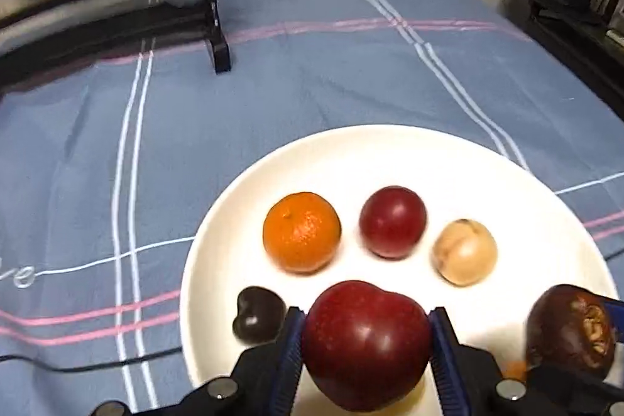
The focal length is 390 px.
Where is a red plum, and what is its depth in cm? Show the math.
Pixel: (392, 221)
Opposite edges: (377, 256), (407, 189)
Size in pixels = sqrt((407 - 377)^2 + (256 - 189)^2) = 73 px
Physical size ≈ 4.3 cm
Distance from the camera = focal length * physical size / size in pixels = 390 * 4.3 / 73 = 23.0 cm
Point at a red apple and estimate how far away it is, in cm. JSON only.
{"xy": [366, 345], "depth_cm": 9.8}
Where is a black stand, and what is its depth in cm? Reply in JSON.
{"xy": [104, 36], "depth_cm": 31.8}
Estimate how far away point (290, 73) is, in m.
0.359
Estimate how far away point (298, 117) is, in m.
0.316
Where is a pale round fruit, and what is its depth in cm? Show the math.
Pixel: (464, 252)
Opposite edges: (441, 277), (488, 230)
Size in pixels = sqrt((488 - 441)^2 + (277 - 230)^2) = 66 px
Physical size ≈ 4.0 cm
Distance from the camera = focal length * physical size / size in pixels = 390 * 4.0 / 66 = 23.6 cm
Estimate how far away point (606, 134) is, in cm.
36.9
